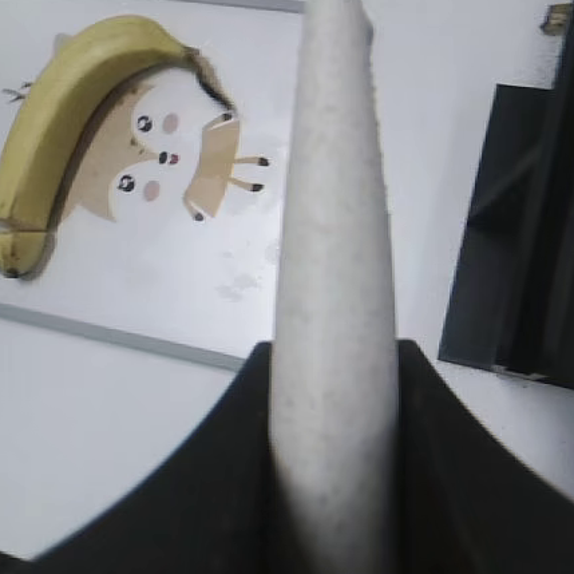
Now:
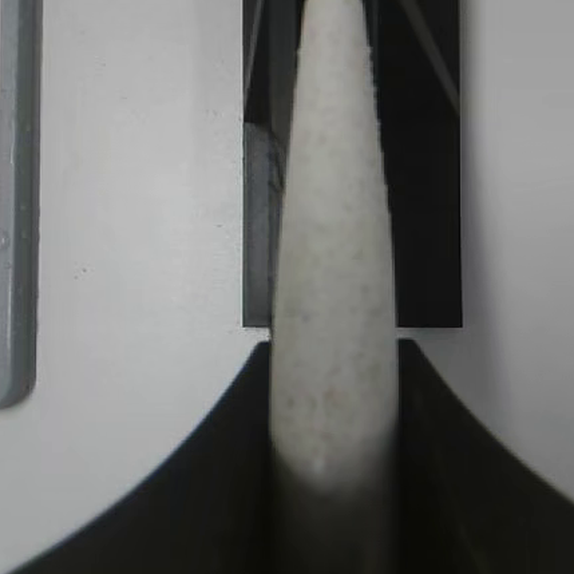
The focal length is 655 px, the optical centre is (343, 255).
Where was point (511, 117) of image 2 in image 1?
out of view
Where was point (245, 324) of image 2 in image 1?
[439, 358]
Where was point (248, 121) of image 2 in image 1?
[468, 225]
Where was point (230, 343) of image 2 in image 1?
hidden
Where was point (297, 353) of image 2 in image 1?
moved
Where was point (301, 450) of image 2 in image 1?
moved
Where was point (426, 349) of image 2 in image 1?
[564, 404]
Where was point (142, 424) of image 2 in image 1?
hidden
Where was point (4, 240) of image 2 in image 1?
hidden
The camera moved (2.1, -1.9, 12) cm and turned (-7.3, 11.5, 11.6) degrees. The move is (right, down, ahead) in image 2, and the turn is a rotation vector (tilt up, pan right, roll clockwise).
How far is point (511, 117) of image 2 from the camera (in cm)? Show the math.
In image 1: out of view, so can't triangulate
Estimated depth ≈ 23.9 cm
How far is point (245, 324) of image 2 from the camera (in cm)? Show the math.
In image 1: (439, 358)
Lens distortion: small
With the camera's turn undone = (439, 358) rotated by (7.3, -11.5, -11.6) degrees = (317, 266)
Parallax in x = 317 − 245 = 72 px
Pixels from centre = 317 − 343 = -26 px
Depth = (focal length × move right − pixels from centre × move ahead) ÷ parallax = (655 × 2.1 − (-26) × 12) ÷ 72 = (1375.5 − (-312)) ÷ 72 = 1687.5 ÷ 72 = 23.4 cm
